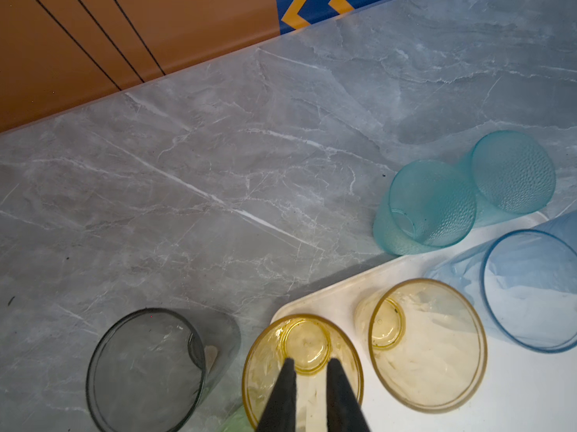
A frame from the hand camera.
Which lateral side of the frosted blue tumbler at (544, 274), as seen in the photo, are the fingertips on?

left

Down or up in the picture: which way must the tray at (564, 407) go to end up at the frosted blue tumbler?

up

In this photo, is the tray at (564, 407) on the right or the left side of the gripper?

right

